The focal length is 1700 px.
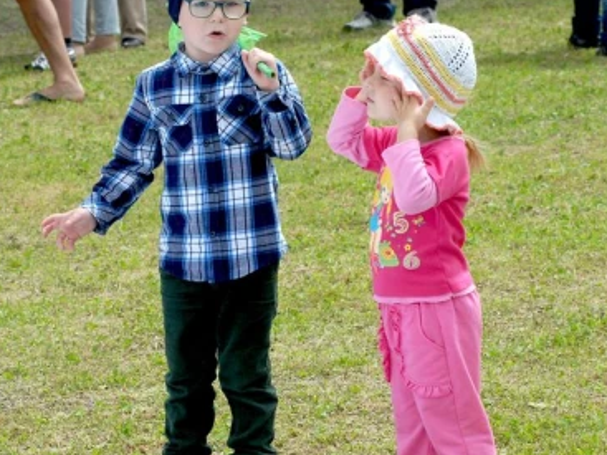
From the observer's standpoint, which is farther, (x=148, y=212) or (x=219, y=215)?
(x=148, y=212)

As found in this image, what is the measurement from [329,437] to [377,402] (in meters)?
0.34

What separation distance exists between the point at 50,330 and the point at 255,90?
2045mm

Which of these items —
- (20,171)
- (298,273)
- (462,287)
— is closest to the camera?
(462,287)

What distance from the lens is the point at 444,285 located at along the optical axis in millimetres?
3887

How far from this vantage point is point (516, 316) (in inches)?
231

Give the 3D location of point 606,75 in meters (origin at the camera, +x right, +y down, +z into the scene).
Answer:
(1.65, -0.83, 9.31)

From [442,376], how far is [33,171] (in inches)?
183

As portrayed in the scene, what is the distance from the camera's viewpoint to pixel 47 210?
7615 mm

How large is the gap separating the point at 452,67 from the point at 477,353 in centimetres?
66

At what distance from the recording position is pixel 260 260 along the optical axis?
4279 mm

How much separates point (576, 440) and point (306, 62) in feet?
19.4

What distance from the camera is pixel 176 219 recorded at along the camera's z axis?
431 cm

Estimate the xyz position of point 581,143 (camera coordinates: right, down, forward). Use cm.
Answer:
(133, -40, 817)

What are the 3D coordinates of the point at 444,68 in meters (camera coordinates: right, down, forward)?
(0.32, -0.36, 3.89)

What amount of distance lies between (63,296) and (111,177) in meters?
2.06

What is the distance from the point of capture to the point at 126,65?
10.5 meters

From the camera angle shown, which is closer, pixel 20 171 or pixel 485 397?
pixel 485 397

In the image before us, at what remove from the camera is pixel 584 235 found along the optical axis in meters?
6.72

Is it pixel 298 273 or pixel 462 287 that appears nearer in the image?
pixel 462 287

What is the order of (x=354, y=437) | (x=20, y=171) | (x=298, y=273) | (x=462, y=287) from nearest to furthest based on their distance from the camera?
(x=462, y=287) < (x=354, y=437) < (x=298, y=273) < (x=20, y=171)

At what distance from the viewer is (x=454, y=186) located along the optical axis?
3.85 meters

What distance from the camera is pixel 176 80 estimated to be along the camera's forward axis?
4.30 meters
